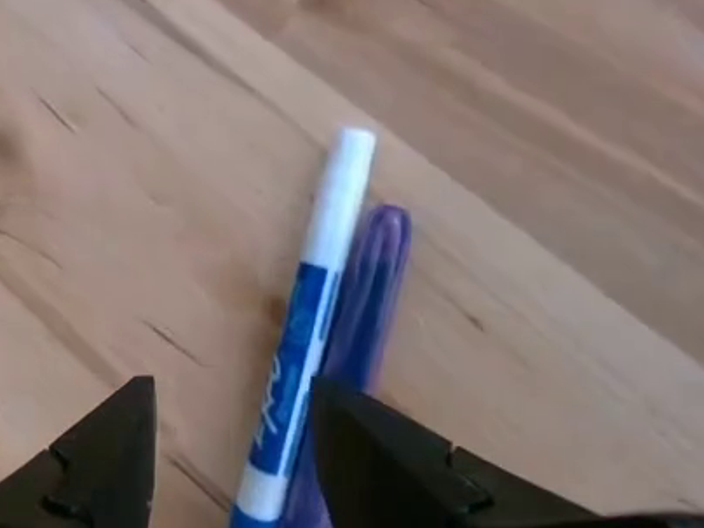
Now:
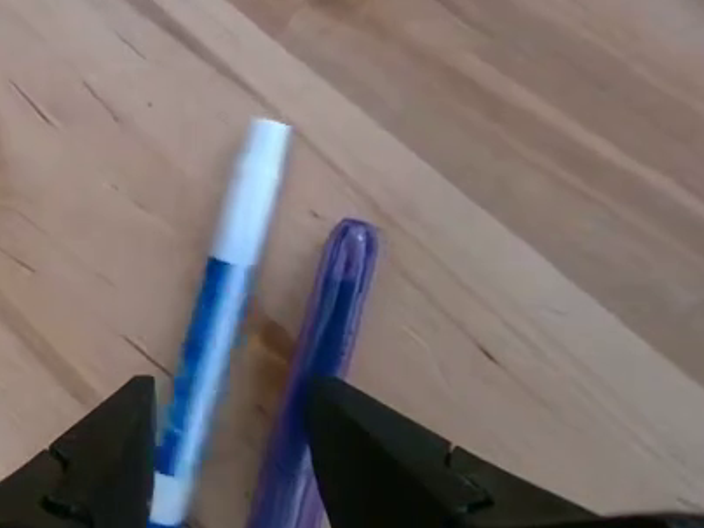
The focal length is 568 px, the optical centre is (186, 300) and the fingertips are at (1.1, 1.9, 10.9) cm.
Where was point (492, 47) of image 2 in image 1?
[469, 39]
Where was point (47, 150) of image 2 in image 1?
[67, 152]
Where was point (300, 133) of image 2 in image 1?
[298, 126]
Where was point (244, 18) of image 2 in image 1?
[240, 22]
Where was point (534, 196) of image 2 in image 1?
[521, 180]
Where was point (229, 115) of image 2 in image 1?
[232, 114]
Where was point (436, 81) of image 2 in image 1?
[421, 74]
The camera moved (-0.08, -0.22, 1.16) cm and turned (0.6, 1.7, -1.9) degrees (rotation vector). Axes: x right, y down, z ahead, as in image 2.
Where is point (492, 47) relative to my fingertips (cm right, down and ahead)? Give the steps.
Same point in image 1: (469, 39)
Lens distortion: small
Without the rotation = (469, 39) rotated by (-0.6, -1.7, 1.9) degrees = (455, 59)
Disparity in x = 455 - 492 = -37 px
Pixels from centre = 455 - 186 = 269 px
Depth = (focal length × move right - pixels from centre × move ahead) / disparity = (568 × (-0.08) - 269 × 1.16) / (-37) = (-45.44 - 312.04) / (-37) = -357.48 / (-37) = 9.7 cm
Right of the camera = (x - centre x) × depth / focal length = (492 - 186) × 9.7 / 568 = 5.2 cm
Down from the camera = (y - centre y) × depth / focal length = (47 - 300) × 9.7 / 568 = -4.3 cm
From the fingertips = (right, down, depth) - fingertips = (5.2, -4.3, 9.7) - (1.1, 1.9, 10.9) = (4.1, -6.2, -1.2) cm
Between the fingers? no
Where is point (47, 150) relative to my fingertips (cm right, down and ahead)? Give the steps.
Same point in image 1: (67, 152)
Lens distortion: small
Without the rotation = (67, 152) rotated by (-0.6, -1.7, 1.9) degrees = (55, 153)
Disparity in x = 55 - 47 = 8 px, too small to triangulate
Depth ≈ 13.9 cm
Right of the camera = (x - centre x) × depth / focal length = (47 - 186) × 13.9 / 568 = -3.4 cm
Down from the camera = (y - centre y) × depth / focal length = (150 - 300) × 13.9 / 568 = -3.7 cm
From the fingertips = (right, down, depth) - fingertips = (-3.4, -3.7, 13.9) - (1.1, 1.9, 10.9) = (-4.5, -5.6, 3.0) cm
Between the fingers? no
